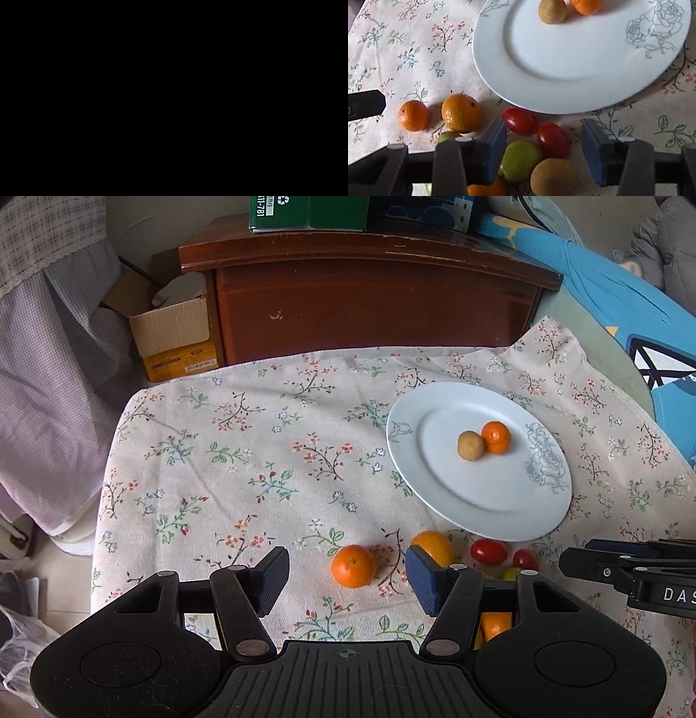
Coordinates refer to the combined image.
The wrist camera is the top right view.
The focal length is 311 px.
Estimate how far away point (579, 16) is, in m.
0.28
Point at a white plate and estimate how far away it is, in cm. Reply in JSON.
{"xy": [545, 60], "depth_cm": 26.6}
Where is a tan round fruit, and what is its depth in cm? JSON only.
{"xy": [552, 10], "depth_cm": 27.3}
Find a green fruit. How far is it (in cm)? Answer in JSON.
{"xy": [521, 161], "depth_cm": 19.7}
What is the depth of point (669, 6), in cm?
24.6
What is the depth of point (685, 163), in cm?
7.7
